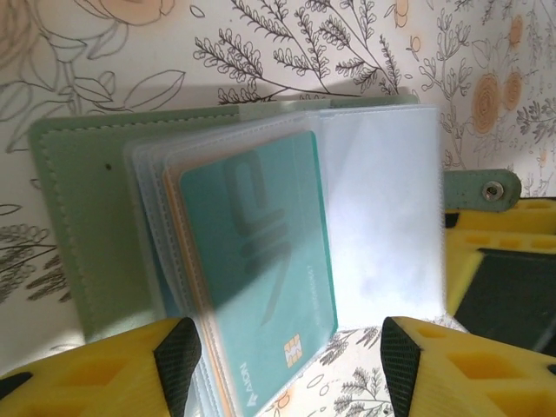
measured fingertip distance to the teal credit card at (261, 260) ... 24 mm
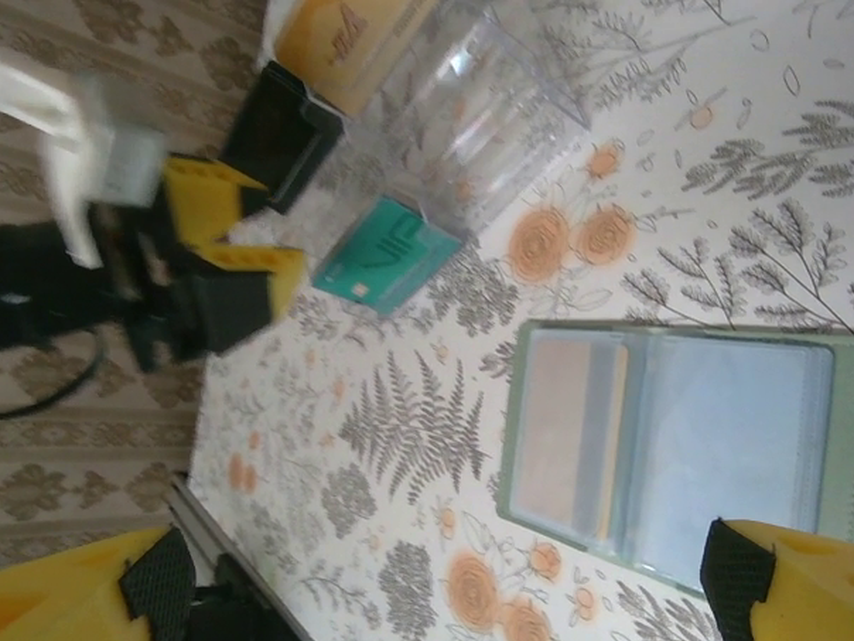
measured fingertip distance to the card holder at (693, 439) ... 158 mm
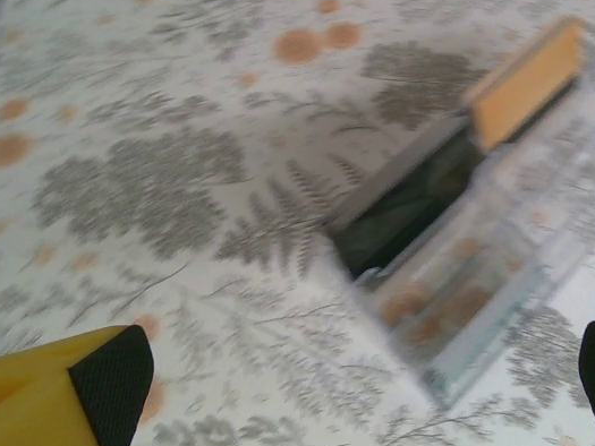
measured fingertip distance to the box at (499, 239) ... 237 mm
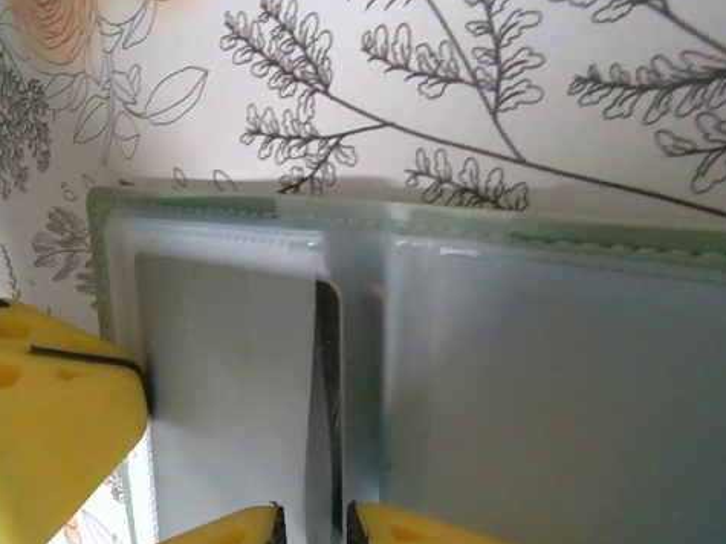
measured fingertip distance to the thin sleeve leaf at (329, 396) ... 22 mm
